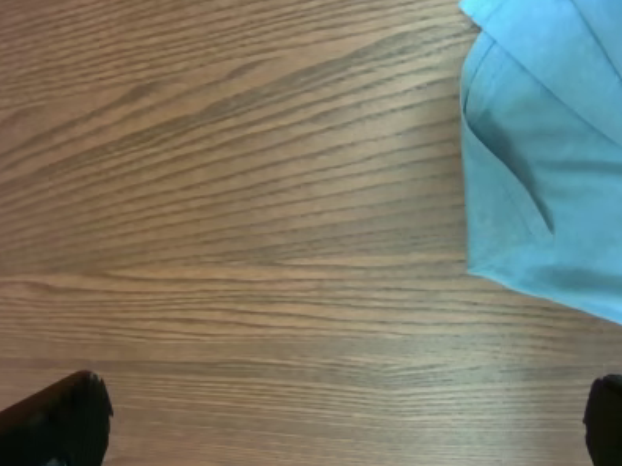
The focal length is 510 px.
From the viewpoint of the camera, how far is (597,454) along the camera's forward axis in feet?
0.295

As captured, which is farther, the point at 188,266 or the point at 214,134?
the point at 188,266

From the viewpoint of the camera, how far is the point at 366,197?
0.947 feet

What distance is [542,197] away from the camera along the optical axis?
0.834 ft

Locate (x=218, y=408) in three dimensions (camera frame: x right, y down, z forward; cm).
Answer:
(-6.7, 12.8, 38.3)

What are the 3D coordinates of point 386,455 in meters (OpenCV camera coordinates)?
(0.051, 0.149, 0.345)

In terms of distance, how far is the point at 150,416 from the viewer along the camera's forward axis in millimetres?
409

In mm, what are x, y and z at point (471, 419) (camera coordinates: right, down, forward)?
(100, 115, 313)

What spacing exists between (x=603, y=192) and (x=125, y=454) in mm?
407

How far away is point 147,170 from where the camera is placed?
33.4 cm

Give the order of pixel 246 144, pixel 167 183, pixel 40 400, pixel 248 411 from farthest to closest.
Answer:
pixel 248 411 → pixel 167 183 → pixel 246 144 → pixel 40 400

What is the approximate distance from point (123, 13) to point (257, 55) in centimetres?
8.8

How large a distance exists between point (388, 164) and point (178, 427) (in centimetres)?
26.6

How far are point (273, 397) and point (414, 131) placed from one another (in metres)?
0.209

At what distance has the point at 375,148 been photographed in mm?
277

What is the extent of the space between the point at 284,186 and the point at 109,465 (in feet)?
1.000

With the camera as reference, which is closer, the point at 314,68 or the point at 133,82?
the point at 314,68

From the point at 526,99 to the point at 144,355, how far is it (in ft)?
1.029

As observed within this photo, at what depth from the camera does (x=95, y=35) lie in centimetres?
31.4

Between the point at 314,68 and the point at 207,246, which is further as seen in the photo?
the point at 207,246

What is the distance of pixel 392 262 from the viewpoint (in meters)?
0.296

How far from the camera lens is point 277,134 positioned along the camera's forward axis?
0.965ft

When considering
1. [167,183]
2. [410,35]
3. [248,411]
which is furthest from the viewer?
[248,411]
